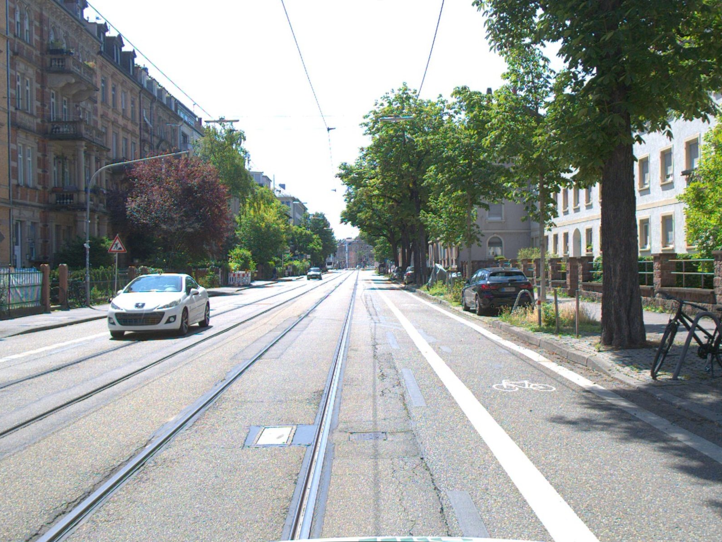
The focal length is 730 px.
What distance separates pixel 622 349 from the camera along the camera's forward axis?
11.3 metres

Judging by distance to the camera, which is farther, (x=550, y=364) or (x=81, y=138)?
(x=81, y=138)

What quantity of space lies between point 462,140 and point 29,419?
79.7 feet

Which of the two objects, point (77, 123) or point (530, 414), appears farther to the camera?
point (77, 123)

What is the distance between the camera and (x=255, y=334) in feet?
51.7

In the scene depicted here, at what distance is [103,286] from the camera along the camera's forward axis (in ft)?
111

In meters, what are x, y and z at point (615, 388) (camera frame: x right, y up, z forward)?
(3.07, -1.36, 8.75)

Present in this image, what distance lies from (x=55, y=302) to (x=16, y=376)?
1829 centimetres

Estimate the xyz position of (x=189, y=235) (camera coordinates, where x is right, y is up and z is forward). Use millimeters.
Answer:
(-11199, 2169, 47872)

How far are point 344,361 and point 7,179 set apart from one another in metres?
30.8

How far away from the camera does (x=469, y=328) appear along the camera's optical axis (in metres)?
17.3

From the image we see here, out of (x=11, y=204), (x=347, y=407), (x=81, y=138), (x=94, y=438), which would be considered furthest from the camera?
(x=81, y=138)

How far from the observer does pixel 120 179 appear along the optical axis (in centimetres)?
5368

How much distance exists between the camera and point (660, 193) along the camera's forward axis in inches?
1377

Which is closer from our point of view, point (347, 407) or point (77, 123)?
point (347, 407)

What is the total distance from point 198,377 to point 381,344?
4445 mm

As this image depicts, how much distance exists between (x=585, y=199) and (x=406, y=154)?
12466 millimetres

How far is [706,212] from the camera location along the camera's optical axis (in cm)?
2239

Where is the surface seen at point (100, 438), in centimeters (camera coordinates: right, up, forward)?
(-226, -138, 637)

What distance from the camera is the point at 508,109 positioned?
18.5 metres

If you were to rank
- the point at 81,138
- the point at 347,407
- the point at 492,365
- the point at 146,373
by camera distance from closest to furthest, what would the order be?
the point at 347,407, the point at 146,373, the point at 492,365, the point at 81,138

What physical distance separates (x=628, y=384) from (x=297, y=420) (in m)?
4.46

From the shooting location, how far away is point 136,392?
8.74 meters
